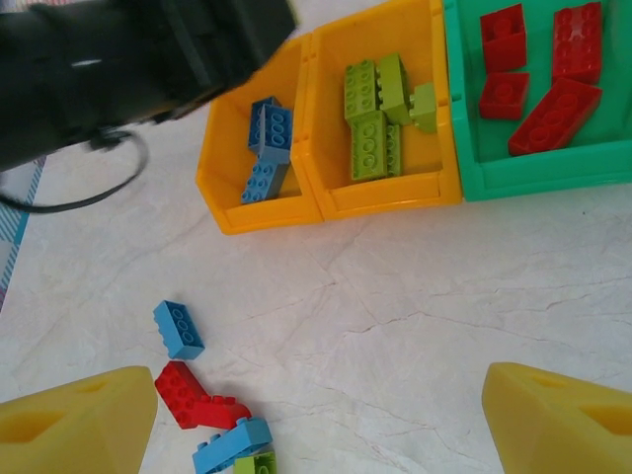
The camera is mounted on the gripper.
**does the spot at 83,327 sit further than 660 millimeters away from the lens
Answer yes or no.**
no

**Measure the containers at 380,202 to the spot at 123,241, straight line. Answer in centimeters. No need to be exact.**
39

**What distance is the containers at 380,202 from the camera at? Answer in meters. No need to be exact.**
0.33

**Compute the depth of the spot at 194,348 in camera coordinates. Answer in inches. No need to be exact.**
16

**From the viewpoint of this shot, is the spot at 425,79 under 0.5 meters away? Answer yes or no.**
yes

